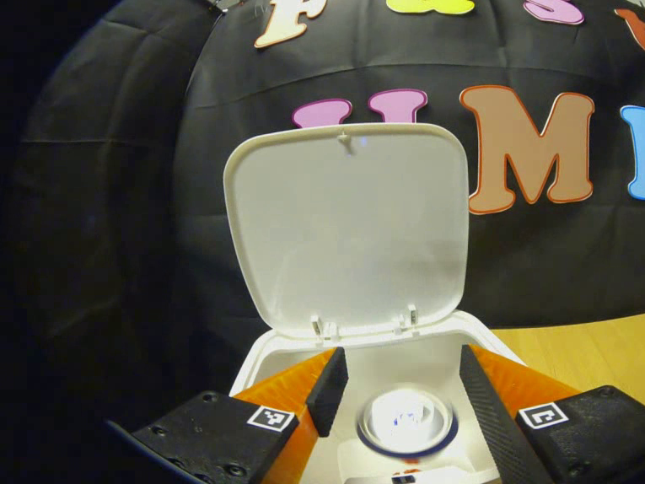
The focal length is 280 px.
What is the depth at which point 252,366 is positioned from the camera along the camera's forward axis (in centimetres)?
19.7

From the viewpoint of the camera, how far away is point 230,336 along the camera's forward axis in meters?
0.852

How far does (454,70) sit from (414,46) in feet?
0.390

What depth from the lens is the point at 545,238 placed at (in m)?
0.425

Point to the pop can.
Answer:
(405, 422)

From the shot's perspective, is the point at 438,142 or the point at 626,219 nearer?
the point at 438,142

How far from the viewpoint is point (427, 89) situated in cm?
43.7

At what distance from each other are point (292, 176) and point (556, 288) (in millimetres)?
643

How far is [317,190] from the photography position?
194 mm

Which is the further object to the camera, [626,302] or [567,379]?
[626,302]

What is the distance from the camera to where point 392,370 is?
0.795ft

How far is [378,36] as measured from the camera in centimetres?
44.3

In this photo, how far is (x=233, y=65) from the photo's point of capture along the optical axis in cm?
61.3

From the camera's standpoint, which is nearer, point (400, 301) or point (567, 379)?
point (400, 301)

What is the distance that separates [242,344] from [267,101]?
84.7 cm

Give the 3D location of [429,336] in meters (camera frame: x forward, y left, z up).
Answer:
(0.215, -0.091, -0.101)

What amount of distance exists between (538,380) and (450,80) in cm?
59.0

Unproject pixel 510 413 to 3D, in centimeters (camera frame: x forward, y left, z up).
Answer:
(5.9, -5.9, -7.4)
